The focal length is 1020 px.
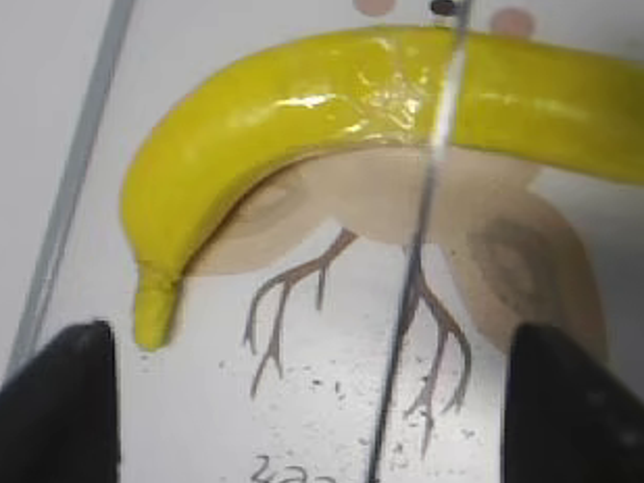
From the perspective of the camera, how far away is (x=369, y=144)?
28.3cm

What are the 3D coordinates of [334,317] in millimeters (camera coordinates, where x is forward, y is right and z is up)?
(307, 4, -22)

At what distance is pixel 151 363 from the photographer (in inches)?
12.71

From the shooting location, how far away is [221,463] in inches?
12.48

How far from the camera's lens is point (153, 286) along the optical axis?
0.302m

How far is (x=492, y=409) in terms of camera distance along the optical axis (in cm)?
29.5

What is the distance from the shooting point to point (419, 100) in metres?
0.277

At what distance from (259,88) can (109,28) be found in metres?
0.070

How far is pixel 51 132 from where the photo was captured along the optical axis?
335mm

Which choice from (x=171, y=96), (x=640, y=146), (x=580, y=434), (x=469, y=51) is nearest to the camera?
(x=580, y=434)

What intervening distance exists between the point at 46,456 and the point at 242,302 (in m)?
0.222

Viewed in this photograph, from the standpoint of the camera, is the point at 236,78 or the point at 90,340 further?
the point at 236,78

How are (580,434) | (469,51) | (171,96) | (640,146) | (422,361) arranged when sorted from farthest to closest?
(171,96)
(422,361)
(469,51)
(640,146)
(580,434)

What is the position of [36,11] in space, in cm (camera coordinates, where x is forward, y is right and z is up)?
(33.7, -9.6, 7.8)

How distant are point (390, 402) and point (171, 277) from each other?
2.88 inches

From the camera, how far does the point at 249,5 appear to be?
12.39 inches

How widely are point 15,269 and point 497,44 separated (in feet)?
0.565

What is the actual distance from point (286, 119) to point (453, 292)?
7.0 cm

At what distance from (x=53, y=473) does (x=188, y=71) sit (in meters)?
0.238

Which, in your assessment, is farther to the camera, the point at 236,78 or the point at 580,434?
the point at 236,78

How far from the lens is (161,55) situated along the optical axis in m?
0.323

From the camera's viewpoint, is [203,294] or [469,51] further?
[203,294]

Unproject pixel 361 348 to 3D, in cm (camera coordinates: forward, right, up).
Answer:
(30.5, 1.1, -3.1)
